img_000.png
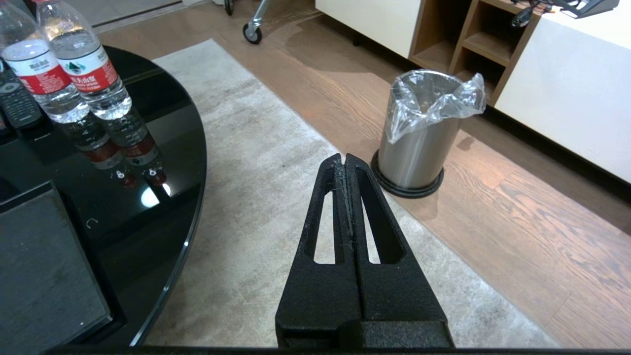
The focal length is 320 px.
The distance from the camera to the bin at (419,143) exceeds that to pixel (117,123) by 32.9 cm.
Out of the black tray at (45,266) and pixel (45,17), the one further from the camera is pixel (45,17).
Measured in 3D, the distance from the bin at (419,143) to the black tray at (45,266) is 74.9 cm.
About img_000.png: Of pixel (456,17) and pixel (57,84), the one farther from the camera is pixel (456,17).
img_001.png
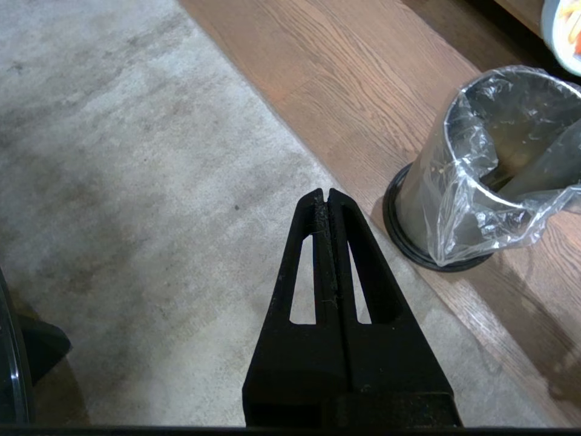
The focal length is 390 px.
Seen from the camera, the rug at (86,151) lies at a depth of 82.6 cm.
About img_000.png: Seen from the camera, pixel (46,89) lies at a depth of 45.5 cm.
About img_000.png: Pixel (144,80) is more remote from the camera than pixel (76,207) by 17.1 cm.
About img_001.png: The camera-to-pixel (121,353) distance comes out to 68.9 cm.
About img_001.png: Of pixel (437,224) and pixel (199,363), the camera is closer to pixel (437,224).
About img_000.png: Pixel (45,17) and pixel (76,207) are 25.0 cm apart.
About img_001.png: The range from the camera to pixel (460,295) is 71.5 cm.
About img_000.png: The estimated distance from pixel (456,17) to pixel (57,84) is 129.0 cm.
